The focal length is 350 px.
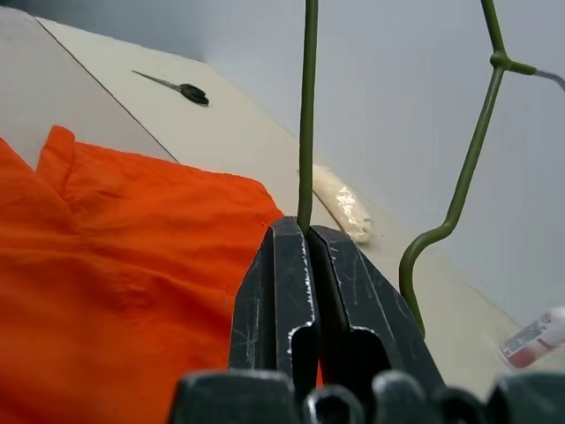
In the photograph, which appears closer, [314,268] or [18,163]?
[314,268]

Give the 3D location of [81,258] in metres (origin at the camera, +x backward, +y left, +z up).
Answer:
(-0.226, 0.128, -0.032)

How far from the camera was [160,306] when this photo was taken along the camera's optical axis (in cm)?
23.0

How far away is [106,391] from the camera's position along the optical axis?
7.10 inches

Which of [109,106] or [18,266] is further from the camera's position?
[109,106]

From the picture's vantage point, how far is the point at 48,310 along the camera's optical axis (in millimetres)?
195

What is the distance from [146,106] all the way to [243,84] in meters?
0.347

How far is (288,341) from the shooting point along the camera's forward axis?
0.056 m

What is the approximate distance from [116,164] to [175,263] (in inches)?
5.03

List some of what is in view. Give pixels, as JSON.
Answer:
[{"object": "wire hanger", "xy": [308, 106]}]

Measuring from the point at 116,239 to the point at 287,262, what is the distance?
0.226 metres

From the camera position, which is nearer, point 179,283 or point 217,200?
point 179,283

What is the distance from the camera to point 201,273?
27.7 centimetres

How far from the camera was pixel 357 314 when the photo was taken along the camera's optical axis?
6.1 cm

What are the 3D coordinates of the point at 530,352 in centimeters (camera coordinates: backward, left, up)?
(-46.8, -34.5, -19.4)

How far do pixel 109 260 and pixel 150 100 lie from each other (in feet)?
1.241

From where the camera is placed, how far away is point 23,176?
255 mm

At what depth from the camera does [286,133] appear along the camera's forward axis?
2.531ft
